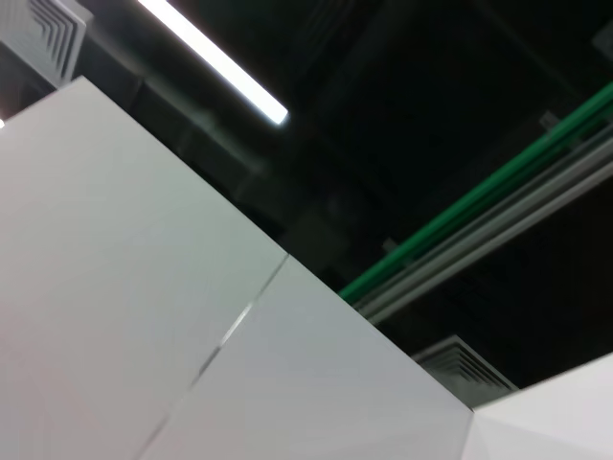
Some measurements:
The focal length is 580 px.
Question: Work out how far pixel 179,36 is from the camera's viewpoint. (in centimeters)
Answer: 265.7cm

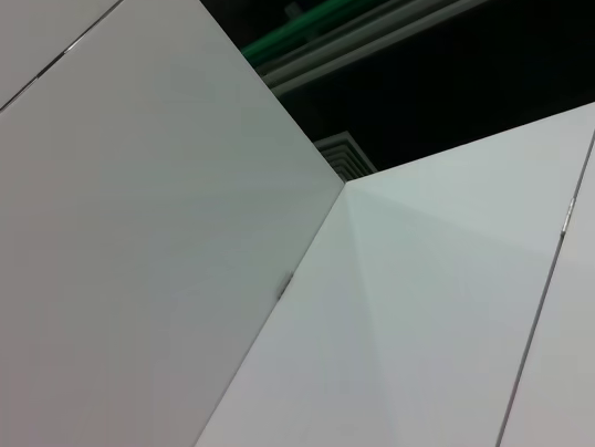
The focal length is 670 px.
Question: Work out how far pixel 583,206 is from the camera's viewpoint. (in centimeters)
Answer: 63.7cm

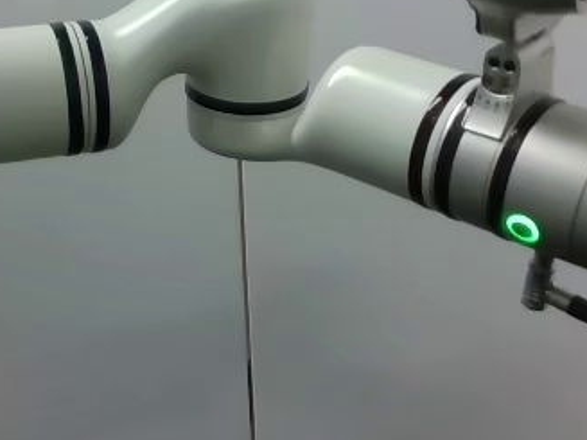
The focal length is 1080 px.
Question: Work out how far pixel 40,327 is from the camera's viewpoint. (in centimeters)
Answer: 74.6cm

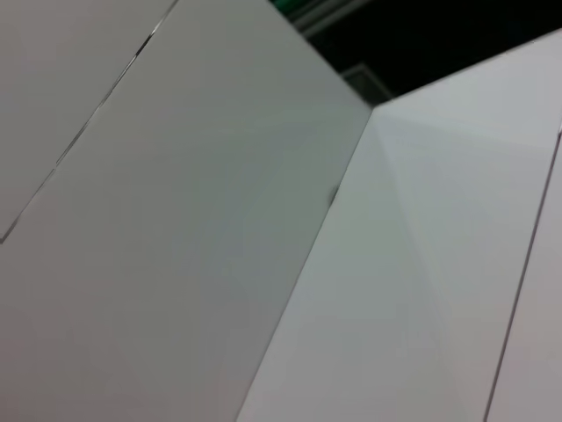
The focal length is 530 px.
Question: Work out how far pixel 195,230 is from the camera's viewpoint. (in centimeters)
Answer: 77.2cm

